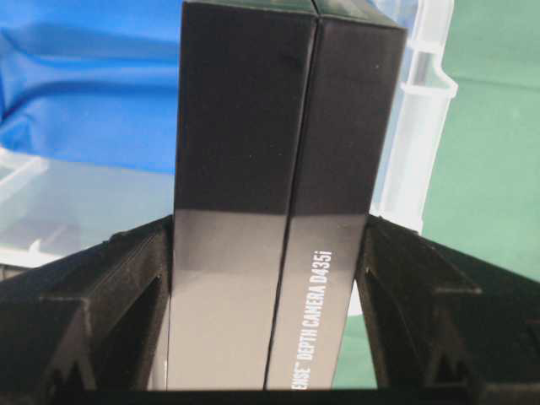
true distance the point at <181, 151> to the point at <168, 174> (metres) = 0.32
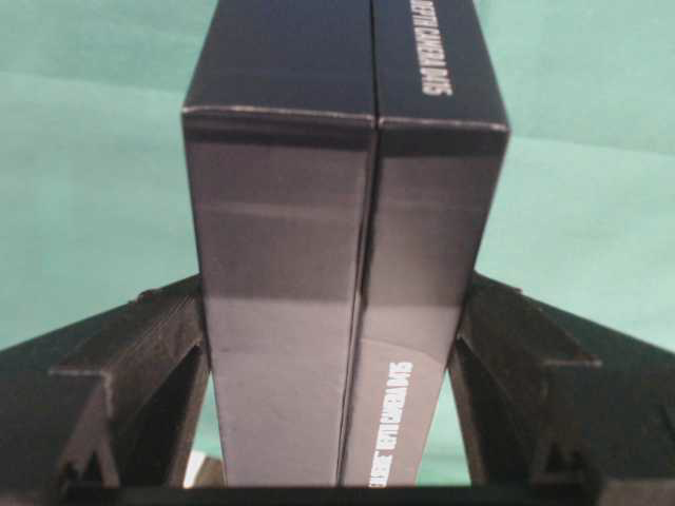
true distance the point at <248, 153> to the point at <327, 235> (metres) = 0.02
